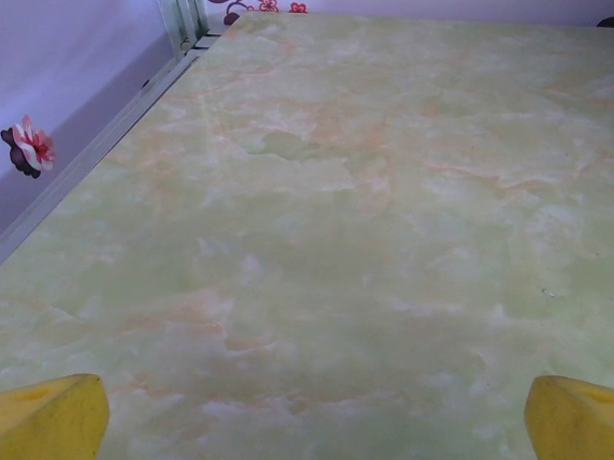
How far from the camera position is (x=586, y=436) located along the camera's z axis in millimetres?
74

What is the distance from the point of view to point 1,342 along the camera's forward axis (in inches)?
7.51

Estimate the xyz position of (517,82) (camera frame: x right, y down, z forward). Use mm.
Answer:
(156, -109, 310)

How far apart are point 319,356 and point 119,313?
97mm

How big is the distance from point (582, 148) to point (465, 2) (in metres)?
0.215

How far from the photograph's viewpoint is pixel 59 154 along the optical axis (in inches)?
13.52

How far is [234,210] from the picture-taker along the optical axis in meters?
0.239

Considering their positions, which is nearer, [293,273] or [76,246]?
[293,273]

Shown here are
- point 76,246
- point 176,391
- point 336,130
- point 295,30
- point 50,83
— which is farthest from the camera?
point 295,30

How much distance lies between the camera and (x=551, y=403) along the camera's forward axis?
84mm

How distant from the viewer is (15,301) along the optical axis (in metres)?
0.206

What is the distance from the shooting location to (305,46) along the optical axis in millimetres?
378

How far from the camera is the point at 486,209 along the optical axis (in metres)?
0.224

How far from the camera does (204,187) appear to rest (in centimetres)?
25.5

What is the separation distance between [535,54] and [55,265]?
373 mm

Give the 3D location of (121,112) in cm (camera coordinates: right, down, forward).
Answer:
(-17.3, -11.0, 39.5)

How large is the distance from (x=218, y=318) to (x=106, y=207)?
0.111 m

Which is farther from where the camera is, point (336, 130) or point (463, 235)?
point (336, 130)

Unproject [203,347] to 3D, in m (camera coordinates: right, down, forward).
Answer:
(-0.045, 0.051, 0.181)

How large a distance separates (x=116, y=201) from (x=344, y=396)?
0.581 ft

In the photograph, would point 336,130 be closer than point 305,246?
No

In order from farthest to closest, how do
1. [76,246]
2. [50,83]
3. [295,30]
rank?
[295,30], [50,83], [76,246]

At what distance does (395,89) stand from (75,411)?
0.968 feet
